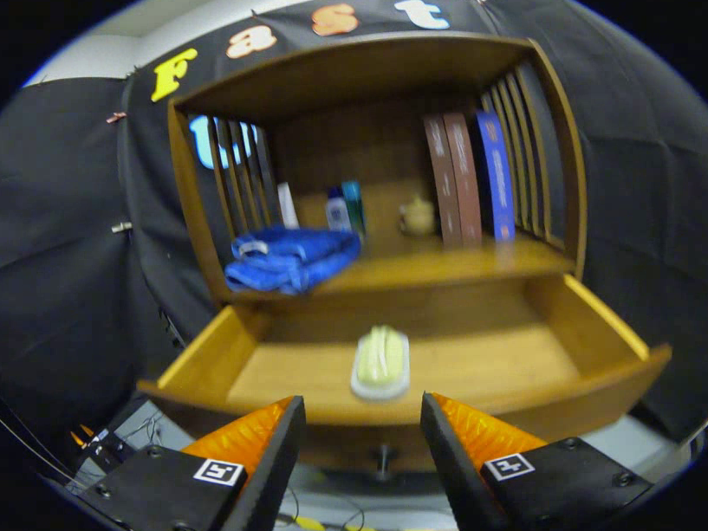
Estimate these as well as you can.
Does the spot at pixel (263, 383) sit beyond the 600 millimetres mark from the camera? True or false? False.
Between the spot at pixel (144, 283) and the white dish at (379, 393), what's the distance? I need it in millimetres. Straight line: 1390 millimetres.
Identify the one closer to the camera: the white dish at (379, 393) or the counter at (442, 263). The white dish.
